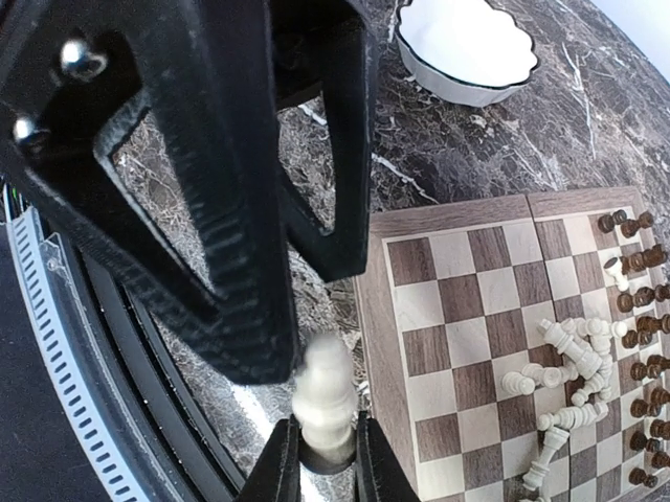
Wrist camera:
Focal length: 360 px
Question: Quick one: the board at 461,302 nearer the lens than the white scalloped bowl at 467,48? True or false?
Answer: true

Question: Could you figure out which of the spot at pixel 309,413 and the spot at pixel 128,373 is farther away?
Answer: the spot at pixel 128,373

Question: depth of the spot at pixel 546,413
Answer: ~7.8 in

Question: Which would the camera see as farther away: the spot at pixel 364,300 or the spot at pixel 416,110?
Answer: the spot at pixel 416,110

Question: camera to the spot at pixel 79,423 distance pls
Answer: ~9.3 in

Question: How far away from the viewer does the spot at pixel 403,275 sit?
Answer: ~9.3 in

